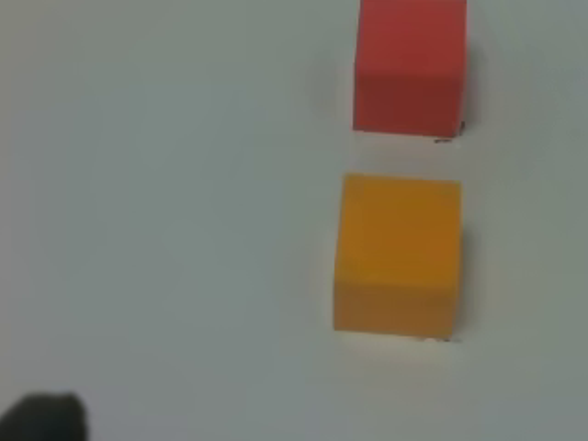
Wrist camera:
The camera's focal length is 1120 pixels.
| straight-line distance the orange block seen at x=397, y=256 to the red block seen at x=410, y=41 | 0.090 m |
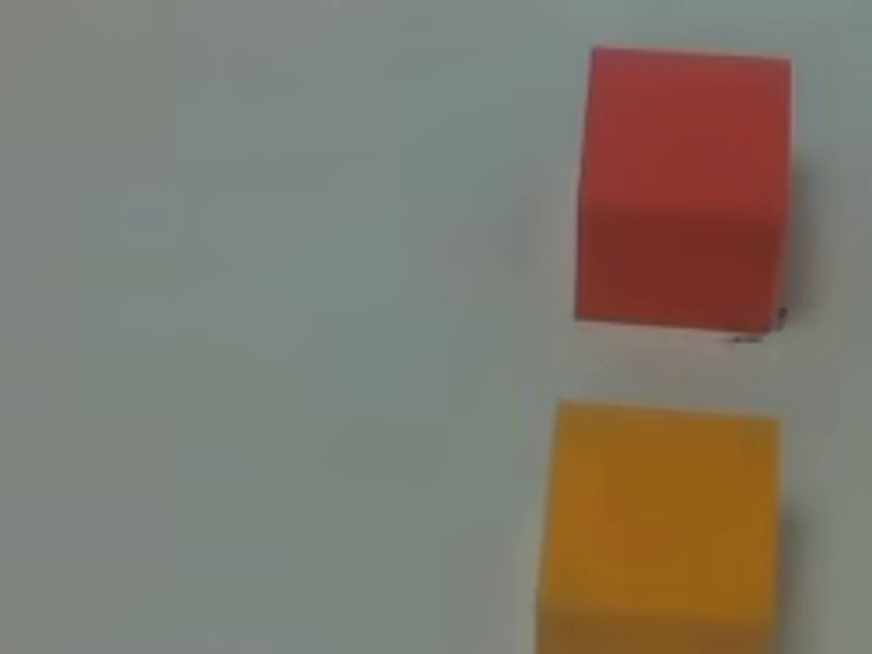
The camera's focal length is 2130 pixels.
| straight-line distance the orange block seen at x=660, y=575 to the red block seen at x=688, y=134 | 0.097 m |
